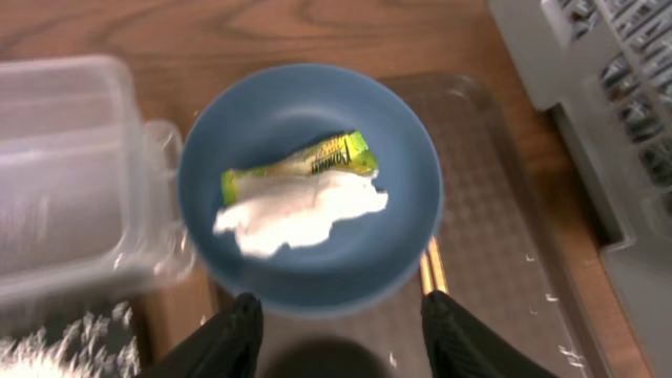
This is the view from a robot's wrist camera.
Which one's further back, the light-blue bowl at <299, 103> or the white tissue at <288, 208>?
light-blue bowl
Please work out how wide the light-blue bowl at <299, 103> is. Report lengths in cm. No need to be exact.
20
